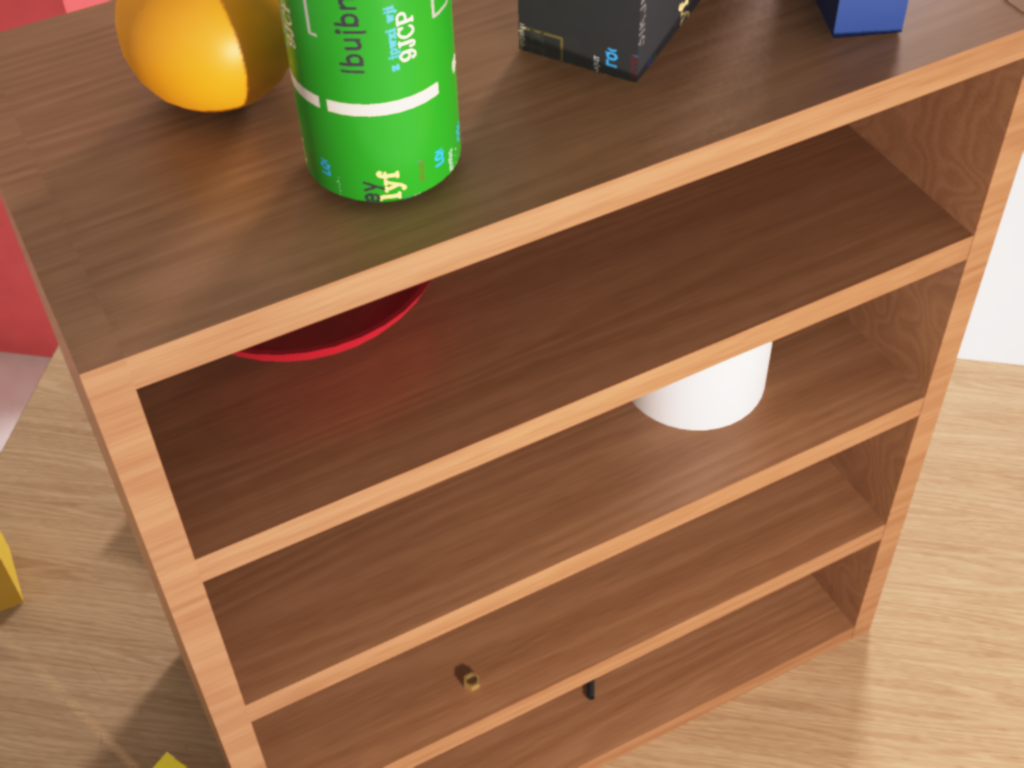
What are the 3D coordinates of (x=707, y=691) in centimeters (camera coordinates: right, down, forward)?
(14.5, 22.7, 101.0)

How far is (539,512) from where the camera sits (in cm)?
79.3

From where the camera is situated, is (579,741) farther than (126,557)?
No

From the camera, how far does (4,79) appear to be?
0.64 meters

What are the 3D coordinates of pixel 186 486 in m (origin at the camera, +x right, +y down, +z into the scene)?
(-0.153, 0.048, 0.643)

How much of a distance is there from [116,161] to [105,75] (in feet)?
0.22

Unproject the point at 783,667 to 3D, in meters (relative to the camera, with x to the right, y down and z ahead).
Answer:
(0.205, 0.214, 1.030)

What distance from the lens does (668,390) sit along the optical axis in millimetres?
811

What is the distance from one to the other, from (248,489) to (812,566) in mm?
447

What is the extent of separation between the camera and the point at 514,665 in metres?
0.88

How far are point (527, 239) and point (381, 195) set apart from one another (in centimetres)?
6.4

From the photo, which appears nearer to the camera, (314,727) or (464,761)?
(314,727)

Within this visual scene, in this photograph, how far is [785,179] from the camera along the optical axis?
780 mm

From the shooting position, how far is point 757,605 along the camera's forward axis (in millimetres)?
1059

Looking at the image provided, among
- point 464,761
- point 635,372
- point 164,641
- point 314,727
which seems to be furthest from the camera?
point 164,641

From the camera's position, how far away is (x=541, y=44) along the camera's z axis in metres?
0.63

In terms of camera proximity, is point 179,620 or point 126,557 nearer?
point 179,620

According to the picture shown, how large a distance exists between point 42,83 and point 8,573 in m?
0.55

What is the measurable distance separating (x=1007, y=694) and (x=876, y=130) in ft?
1.55

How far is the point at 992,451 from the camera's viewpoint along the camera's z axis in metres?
1.18

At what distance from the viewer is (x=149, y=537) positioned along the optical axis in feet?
1.93

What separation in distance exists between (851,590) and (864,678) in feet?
0.23

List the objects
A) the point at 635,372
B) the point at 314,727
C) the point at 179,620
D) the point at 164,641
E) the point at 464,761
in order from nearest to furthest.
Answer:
the point at 179,620, the point at 635,372, the point at 314,727, the point at 464,761, the point at 164,641
